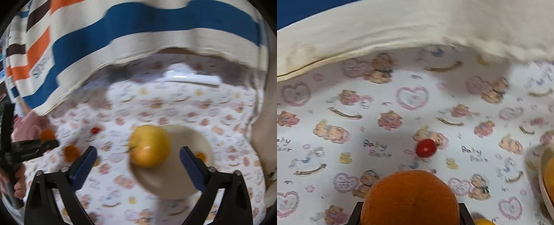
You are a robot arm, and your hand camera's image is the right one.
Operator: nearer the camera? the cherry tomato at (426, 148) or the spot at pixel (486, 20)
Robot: The spot at pixel (486, 20).
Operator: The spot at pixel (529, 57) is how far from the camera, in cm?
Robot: ~11.6cm.
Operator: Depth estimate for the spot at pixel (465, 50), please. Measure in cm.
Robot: ~20.7cm.
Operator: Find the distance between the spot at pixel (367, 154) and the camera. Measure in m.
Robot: ~0.250m.
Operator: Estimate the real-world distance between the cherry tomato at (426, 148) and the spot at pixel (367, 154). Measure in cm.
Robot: ~7.3cm.
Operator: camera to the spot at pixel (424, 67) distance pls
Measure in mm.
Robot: ~215mm.
